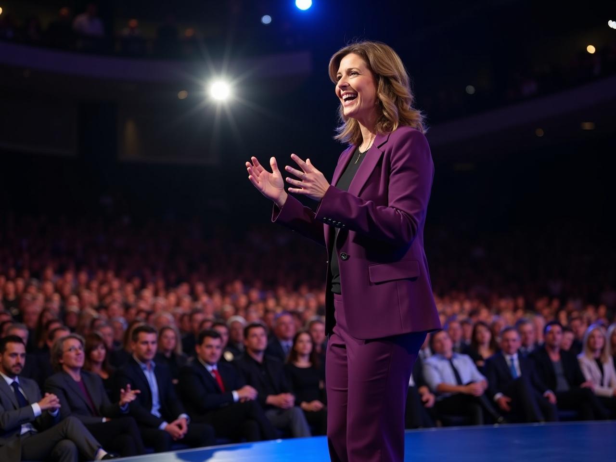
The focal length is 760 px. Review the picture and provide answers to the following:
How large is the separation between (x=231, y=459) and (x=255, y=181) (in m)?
1.82

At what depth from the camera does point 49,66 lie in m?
13.0

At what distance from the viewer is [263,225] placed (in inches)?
604

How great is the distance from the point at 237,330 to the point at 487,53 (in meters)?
11.3

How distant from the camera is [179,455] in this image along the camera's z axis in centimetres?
343

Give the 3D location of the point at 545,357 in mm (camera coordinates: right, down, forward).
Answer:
(2024, 1075, 6449)

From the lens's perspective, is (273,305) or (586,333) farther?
(273,305)

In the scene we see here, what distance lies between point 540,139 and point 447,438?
11961 mm

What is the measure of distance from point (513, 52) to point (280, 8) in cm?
484

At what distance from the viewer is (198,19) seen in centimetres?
1680

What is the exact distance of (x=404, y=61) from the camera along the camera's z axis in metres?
16.4

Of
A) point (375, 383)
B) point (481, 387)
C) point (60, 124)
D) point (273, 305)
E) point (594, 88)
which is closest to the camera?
point (375, 383)

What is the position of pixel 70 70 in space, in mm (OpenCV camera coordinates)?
(-4126, -2797, 13172)

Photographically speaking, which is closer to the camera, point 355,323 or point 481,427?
point 355,323

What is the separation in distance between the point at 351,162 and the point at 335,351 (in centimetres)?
51

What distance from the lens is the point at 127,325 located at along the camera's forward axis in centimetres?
716

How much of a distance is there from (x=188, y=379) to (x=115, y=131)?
34.4 ft

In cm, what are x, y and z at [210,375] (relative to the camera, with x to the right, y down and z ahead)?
(-69, 102, 536)

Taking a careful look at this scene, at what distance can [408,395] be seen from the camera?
5543 millimetres

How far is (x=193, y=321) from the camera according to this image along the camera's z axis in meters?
7.11

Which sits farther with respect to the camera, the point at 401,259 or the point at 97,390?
the point at 97,390

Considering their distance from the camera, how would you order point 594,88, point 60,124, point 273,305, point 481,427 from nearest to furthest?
point 481,427, point 273,305, point 594,88, point 60,124

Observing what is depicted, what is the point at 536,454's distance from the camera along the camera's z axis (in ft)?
10.7
